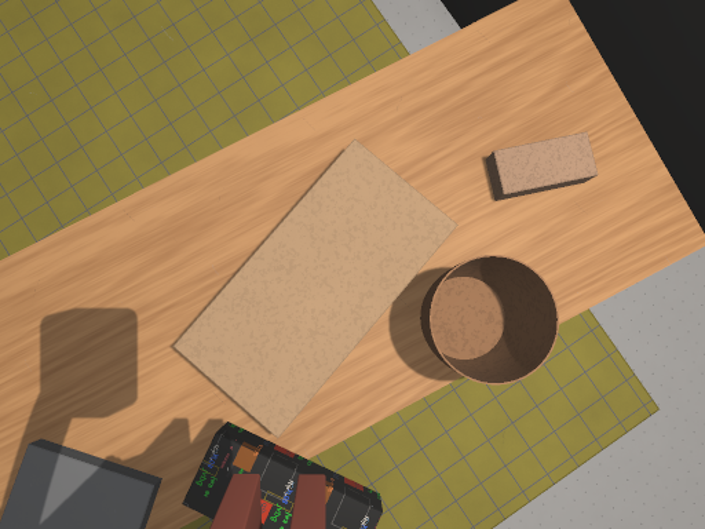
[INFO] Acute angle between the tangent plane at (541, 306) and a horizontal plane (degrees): 89°
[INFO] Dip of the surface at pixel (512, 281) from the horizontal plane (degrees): 86°
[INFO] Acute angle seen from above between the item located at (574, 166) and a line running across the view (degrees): 12°
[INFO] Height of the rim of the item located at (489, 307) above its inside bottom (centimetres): 9 centimeters
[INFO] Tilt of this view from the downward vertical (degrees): 5°
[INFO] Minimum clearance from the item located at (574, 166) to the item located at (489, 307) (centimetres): 6 centimeters
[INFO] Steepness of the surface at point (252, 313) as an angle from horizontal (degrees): 0°
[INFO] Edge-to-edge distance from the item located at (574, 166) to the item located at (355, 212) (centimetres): 4 centimeters
